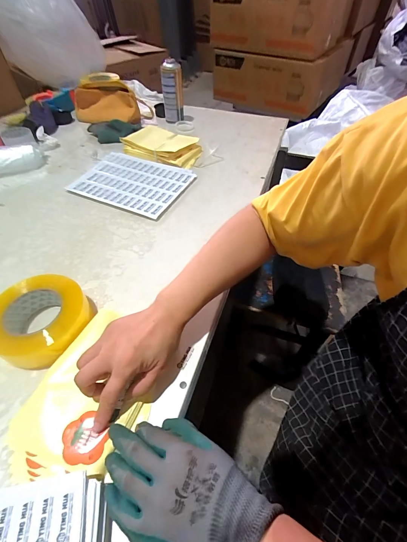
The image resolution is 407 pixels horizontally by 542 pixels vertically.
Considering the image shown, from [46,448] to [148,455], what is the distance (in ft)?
0.472

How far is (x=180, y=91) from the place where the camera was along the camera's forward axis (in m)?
0.906

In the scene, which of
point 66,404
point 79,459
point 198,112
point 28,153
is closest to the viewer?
point 79,459

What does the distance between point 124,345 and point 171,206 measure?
1.298ft

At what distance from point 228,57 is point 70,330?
7.905 ft

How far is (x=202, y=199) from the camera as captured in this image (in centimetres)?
67.3

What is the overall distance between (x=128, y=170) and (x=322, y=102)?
7.309ft

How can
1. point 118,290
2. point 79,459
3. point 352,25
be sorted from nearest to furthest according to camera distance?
point 79,459 → point 118,290 → point 352,25

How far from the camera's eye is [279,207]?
1.116ft

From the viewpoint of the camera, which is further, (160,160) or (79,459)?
(160,160)

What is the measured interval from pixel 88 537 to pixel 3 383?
23.3cm

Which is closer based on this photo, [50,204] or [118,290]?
[118,290]

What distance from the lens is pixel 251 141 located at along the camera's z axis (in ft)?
2.795

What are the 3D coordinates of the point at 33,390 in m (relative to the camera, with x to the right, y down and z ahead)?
(-0.235, 0.165, 0.371)

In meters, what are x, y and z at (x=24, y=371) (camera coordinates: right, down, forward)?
(-0.257, 0.145, 0.385)

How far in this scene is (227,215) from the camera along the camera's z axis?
2.122 ft

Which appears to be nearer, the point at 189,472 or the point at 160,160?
the point at 189,472

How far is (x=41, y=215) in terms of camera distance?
0.626 m

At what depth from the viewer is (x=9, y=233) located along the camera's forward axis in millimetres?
589

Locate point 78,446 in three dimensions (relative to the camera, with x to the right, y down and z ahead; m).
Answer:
(-0.145, 0.204, 0.311)

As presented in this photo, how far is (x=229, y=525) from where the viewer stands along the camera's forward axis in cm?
24.4

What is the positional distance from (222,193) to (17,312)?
513 mm

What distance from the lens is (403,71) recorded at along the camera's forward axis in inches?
59.17
